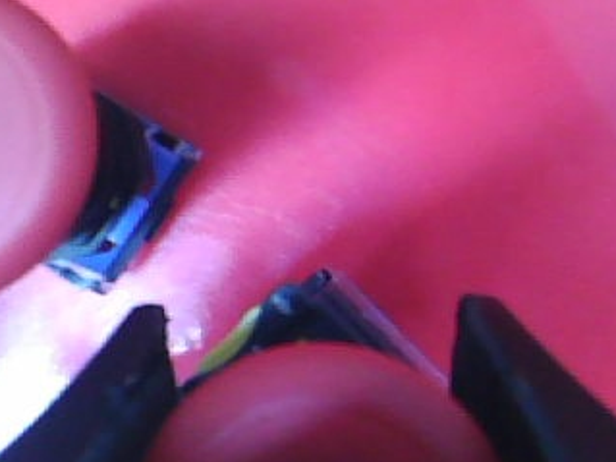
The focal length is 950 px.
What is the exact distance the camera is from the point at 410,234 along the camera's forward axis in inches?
7.19

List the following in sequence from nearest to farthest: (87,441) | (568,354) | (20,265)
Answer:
(87,441) → (20,265) → (568,354)

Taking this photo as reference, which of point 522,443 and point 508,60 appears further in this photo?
point 508,60

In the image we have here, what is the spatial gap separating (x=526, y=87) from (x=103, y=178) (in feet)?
0.281

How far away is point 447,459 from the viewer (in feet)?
0.305

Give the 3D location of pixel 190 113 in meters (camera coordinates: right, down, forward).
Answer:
(-0.023, -0.023, 0.183)

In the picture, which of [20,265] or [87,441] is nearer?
[87,441]

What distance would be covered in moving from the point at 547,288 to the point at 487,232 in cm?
1.5

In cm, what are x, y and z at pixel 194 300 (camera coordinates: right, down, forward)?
(-2.2, 1.3, 18.3)

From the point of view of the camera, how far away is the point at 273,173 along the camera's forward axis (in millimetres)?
183

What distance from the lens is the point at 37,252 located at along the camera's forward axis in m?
0.110

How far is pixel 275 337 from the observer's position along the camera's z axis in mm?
148

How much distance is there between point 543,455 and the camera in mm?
83

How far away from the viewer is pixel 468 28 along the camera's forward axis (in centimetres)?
18.3

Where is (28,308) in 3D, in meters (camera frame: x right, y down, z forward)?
(-0.053, 0.014, 0.183)

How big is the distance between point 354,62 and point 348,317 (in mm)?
57

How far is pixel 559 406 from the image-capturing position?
90mm

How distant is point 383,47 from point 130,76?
1.96 inches

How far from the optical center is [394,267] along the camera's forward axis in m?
0.183

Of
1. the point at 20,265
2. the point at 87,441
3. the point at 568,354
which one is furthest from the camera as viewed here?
the point at 568,354

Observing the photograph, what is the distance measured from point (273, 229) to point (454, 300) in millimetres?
37

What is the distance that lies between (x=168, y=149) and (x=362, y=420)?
0.266ft

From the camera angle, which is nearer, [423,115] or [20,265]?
[20,265]
